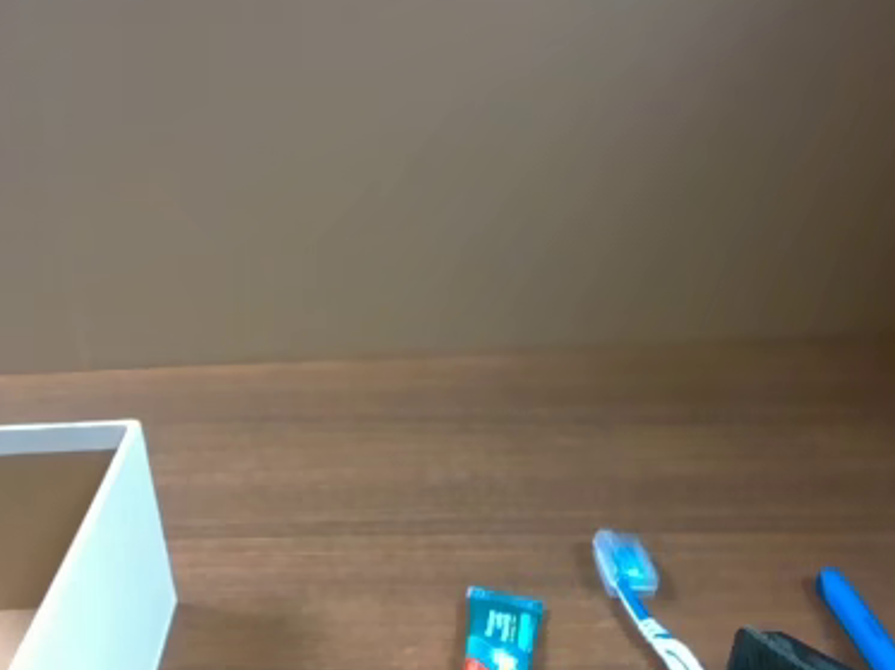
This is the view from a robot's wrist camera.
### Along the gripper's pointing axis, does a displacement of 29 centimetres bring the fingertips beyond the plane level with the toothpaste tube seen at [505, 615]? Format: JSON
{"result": true}

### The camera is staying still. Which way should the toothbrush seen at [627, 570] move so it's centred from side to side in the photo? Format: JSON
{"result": "left"}

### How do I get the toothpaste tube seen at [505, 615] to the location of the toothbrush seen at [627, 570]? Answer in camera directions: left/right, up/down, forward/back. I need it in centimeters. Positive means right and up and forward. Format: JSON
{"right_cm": 6.3, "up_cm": 1.4, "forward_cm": 2.4}

